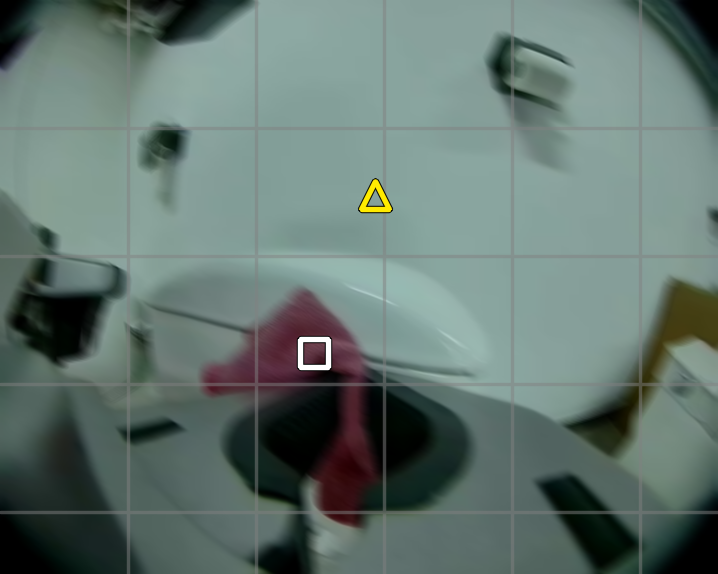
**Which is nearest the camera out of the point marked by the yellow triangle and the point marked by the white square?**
the point marked by the white square

